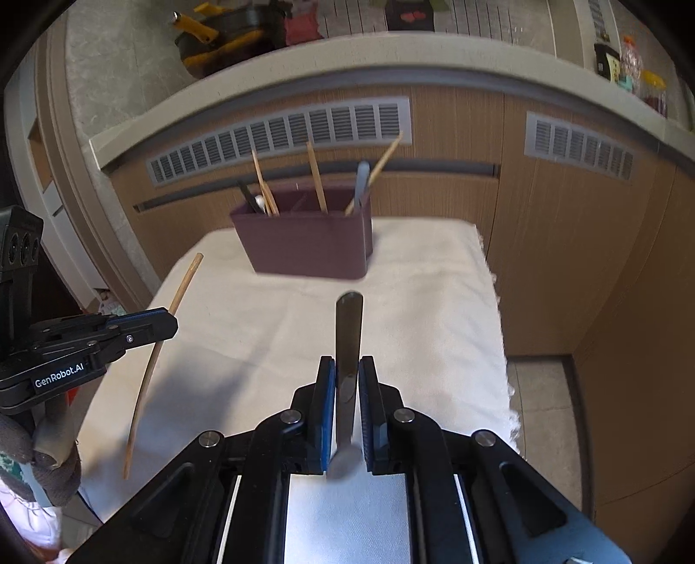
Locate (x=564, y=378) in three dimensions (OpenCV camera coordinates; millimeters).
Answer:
(745, 288, 648)

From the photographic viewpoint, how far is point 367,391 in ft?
0.321

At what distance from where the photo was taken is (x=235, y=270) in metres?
0.413

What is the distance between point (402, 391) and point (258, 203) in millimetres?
318

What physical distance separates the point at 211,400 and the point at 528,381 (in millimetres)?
871

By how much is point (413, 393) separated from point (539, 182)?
0.412 metres

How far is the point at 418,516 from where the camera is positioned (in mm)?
43

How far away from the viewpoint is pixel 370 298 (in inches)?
12.92

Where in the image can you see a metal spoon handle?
(348, 330)

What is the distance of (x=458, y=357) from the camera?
0.239 m

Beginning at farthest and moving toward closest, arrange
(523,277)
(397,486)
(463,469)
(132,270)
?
1. (132,270)
2. (523,277)
3. (397,486)
4. (463,469)

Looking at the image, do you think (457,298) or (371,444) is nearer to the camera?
(371,444)

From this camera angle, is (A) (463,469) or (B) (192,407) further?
(B) (192,407)

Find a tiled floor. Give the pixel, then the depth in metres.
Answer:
(539, 412), 0.602 metres

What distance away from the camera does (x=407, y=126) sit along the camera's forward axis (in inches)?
13.67

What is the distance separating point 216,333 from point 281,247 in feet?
0.471

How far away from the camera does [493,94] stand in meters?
0.272

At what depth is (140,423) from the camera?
223mm

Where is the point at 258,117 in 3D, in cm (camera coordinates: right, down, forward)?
(-15.0, -30.5, 37.0)
